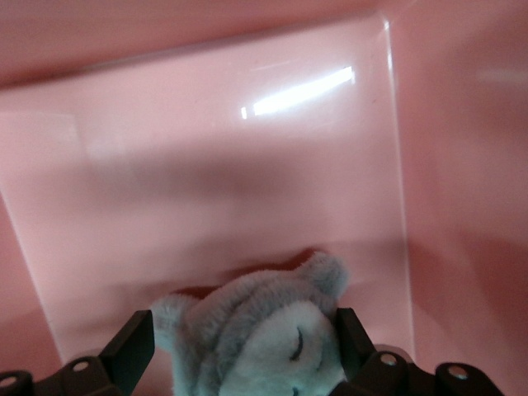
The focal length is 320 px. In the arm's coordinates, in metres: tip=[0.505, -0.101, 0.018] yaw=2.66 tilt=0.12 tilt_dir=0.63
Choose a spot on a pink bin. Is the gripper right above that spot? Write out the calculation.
Pink bin: at (190, 142)
Where the gripper would land: (244, 315)
Offset right in the image ≈ -0.028 m
Offset up in the image ≈ 0.087 m
Image right, in the arm's axes = (cos(yaw), sin(yaw)) = (cos(2.66), sin(2.66)) = (-0.886, 0.463)
Image up, in the arm's axes = (-sin(yaw), cos(yaw)) = (-0.463, -0.886)
Move = offset right × image right + offset up × image up = -0.028 × (-0.886, 0.463) + 0.087 × (-0.463, -0.886) = (-0.015, -0.090) m
New position = tip + move = (0.505, -0.101) + (-0.015, -0.090) = (0.490, -0.191) m
Length of the move = √((-0.015)² + (-0.090)²) = 0.091 m
Lined up (within 0.02 m)? 0.091 ≥ 0.02, so no
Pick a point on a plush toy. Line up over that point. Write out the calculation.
Plush toy: at (259, 337)
Where the gripper would land: (244, 315)
Offset right in the image ≈ 0.010 m
Offset up in the image ≈ 0.007 m (measured in the arm's xy plane; from this camera angle, the point appears below the landing spot)
Image right, in the arm's axes = (cos(yaw), sin(yaw)) = (cos(2.66), sin(2.66)) = (-0.886, 0.463)
Image up, in the arm's axes = (-sin(yaw), cos(yaw)) = (-0.463, -0.886)
Move = offset right × image right + offset up × image up = 0.010 × (-0.886, 0.463) + 0.007 × (-0.463, -0.886) = (-0.012, -0.002) m
New position = tip + move = (0.505, -0.101) + (-0.012, -0.002) = (0.493, -0.103) m
Length of the move = √((-0.012)² + (-0.002)²) = 0.012 m
Lined up already (within 0.02 m)? 0.012 < 0.02, so yes
